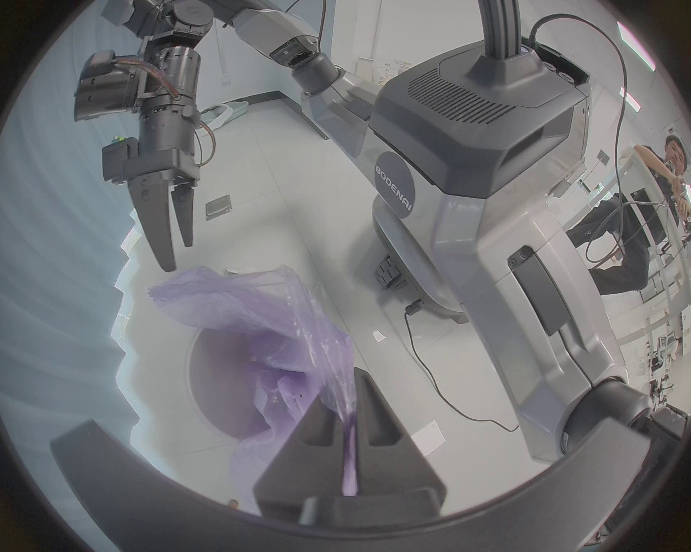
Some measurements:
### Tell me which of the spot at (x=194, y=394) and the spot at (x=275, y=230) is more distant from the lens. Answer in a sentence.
In this photo, of the spot at (x=194, y=394) and the spot at (x=275, y=230), the more distant one is the spot at (x=275, y=230).

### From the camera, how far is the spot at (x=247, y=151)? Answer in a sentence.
The distance between the lens and the spot at (x=247, y=151) is 839 millimetres.

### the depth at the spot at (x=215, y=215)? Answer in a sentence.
The camera is separated from the spot at (x=215, y=215) by 647 millimetres.

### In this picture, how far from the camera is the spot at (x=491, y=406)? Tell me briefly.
The depth of the spot at (x=491, y=406) is 415 millimetres.

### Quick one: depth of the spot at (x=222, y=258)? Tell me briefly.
The scene depth at the spot at (x=222, y=258) is 581 millimetres.

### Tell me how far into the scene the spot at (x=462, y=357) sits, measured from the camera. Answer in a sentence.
In this image, the depth of the spot at (x=462, y=357) is roughly 487 millimetres.

